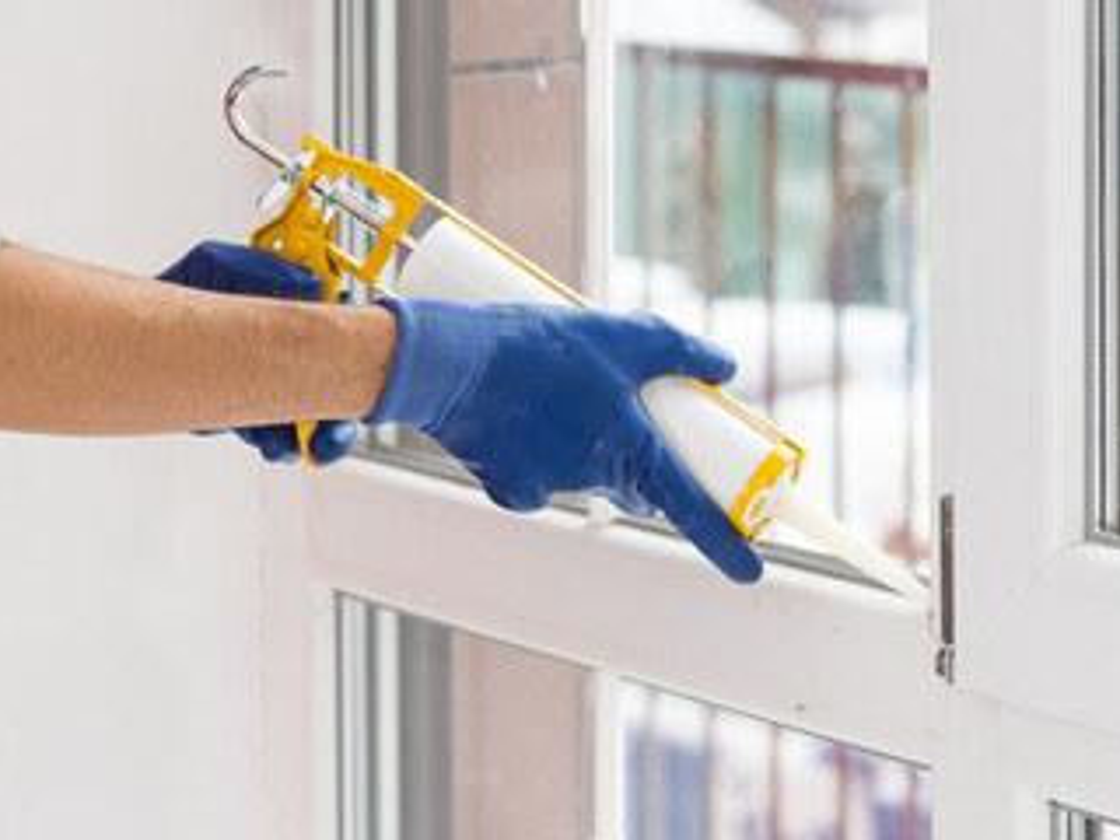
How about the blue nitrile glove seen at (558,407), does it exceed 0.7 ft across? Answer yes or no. no
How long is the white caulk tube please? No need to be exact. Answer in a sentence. It comes to about 1 ft.
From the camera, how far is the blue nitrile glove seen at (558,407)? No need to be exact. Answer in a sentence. It's roughly 5 ft from the lens.
